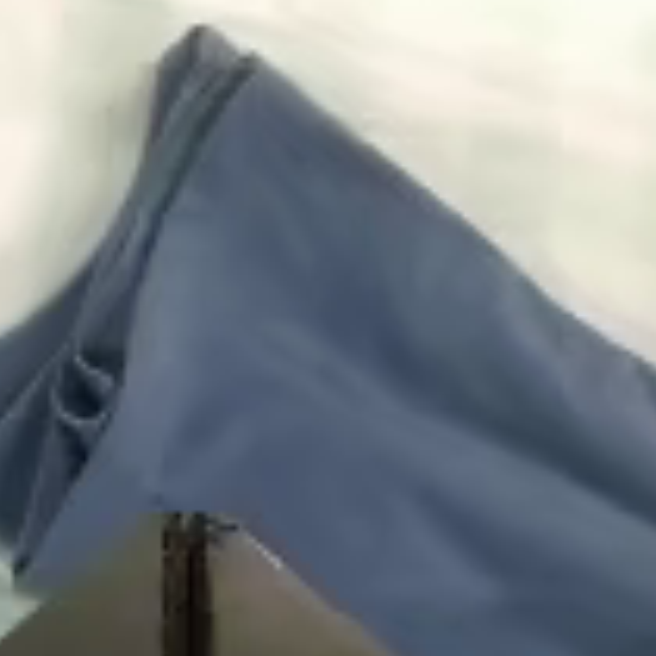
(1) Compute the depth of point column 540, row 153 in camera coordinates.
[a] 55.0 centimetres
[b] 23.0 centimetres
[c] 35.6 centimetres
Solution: [a]
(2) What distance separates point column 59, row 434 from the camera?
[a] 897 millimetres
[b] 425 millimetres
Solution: [b]
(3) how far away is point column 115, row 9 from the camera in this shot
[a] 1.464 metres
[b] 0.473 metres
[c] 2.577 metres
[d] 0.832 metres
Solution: [b]
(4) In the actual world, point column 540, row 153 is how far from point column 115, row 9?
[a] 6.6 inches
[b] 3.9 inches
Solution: [a]
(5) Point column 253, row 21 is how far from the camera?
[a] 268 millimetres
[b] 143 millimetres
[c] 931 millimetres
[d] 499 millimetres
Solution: [d]
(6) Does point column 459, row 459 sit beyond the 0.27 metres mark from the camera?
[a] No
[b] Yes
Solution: [b]
